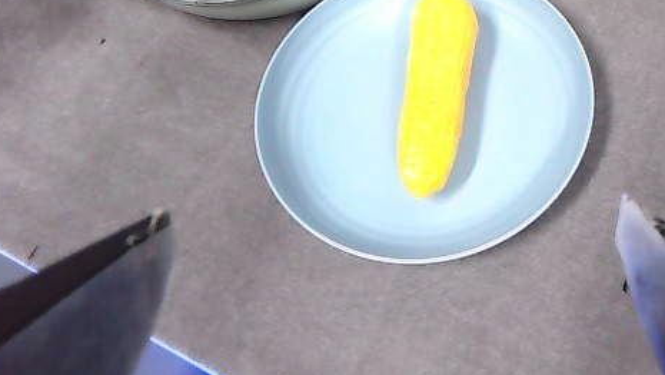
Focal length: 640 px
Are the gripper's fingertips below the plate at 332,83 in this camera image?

Yes.

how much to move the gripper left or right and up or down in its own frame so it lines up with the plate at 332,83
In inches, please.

Move the gripper 1.8 inches to the left and 2.6 inches down.

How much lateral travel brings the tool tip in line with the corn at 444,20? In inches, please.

1.0 inches to the right, approximately.

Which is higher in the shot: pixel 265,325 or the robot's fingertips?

The robot's fingertips are higher in the shot.

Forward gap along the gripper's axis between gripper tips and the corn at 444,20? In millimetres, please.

Approximately 258 millimetres.

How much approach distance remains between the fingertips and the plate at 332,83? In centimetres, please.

Still 27.8 centimetres.

